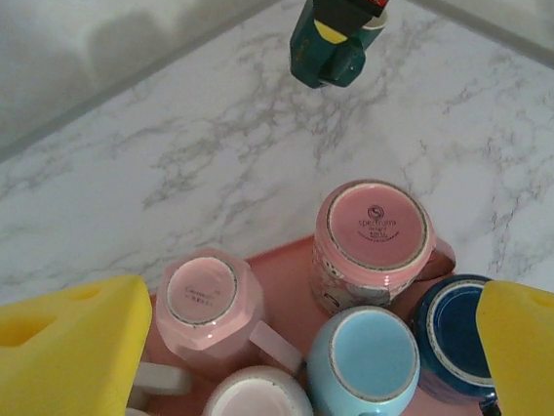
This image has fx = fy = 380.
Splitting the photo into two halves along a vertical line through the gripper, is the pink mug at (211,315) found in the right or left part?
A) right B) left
B
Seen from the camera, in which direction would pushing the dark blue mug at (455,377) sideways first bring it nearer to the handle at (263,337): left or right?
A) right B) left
B
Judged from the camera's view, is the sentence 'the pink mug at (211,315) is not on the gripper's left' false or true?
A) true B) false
B
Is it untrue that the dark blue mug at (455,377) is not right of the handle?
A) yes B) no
A
